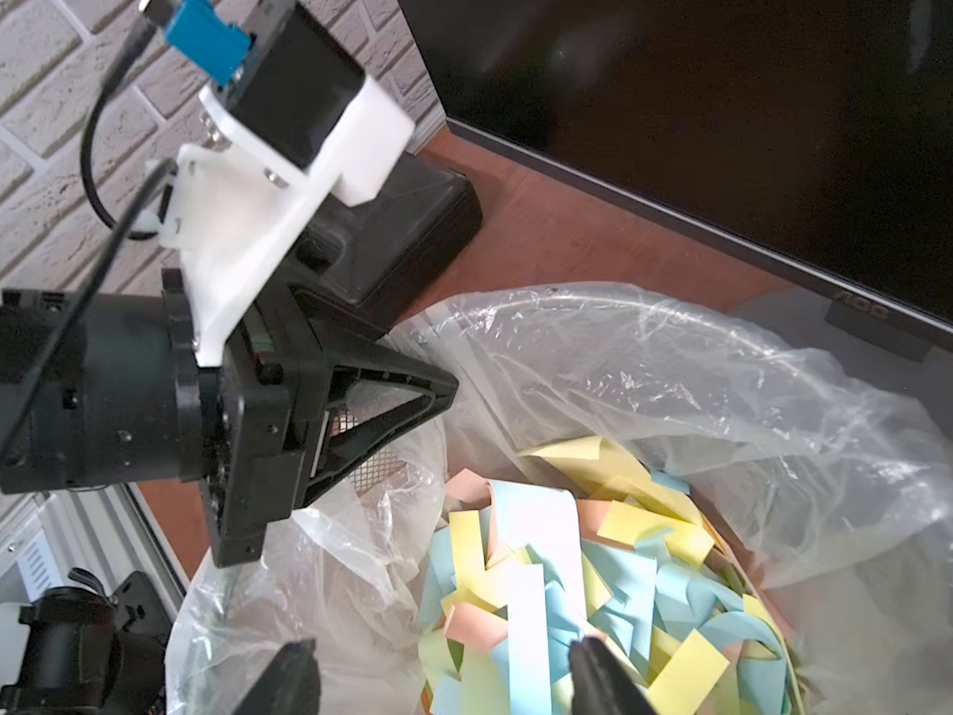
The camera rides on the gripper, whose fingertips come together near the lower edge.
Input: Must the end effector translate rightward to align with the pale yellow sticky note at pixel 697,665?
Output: Yes.
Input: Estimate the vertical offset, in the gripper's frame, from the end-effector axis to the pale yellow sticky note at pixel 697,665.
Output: Down 0.127 m.
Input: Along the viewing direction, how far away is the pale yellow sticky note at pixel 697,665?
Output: Roughly 0.236 m.
